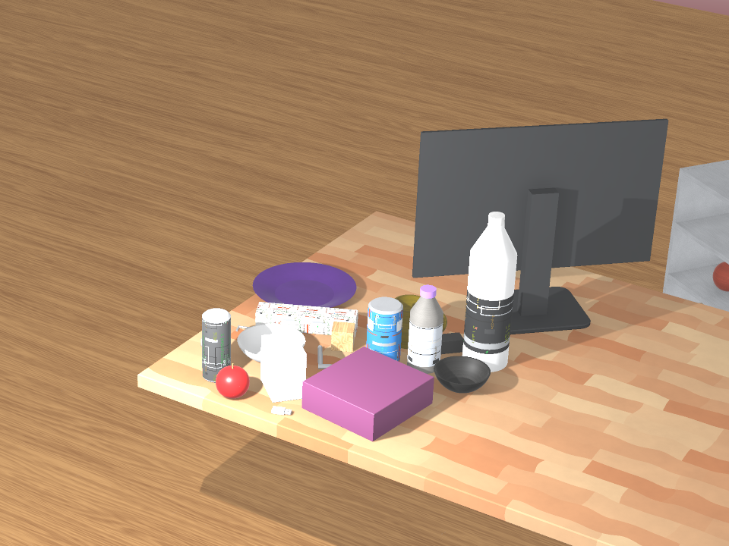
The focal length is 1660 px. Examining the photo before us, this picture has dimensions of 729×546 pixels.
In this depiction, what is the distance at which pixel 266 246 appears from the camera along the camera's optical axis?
5094mm

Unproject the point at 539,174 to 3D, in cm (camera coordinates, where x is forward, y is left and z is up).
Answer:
(324.4, -34.2, 19.2)

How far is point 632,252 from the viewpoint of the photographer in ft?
11.077

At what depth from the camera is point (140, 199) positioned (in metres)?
5.362

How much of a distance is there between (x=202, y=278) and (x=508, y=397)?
6.418 feet

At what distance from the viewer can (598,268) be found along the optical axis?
5046 mm

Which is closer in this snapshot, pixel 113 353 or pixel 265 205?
pixel 113 353

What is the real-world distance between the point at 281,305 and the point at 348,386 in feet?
1.174

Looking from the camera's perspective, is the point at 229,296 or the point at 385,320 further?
the point at 229,296

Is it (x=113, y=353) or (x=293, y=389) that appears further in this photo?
(x=113, y=353)

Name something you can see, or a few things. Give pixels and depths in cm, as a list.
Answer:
- can [216,342]: 305.0 cm
- block [452,343]: 321.6 cm

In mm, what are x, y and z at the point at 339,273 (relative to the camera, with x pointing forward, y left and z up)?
(3471, 53, -1)

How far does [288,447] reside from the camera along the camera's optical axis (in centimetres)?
410.1

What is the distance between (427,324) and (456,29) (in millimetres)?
4061

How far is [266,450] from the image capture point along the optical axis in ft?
13.401

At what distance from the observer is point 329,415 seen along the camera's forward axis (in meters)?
2.984

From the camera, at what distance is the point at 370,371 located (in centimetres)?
304.0

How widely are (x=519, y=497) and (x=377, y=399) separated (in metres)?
0.322
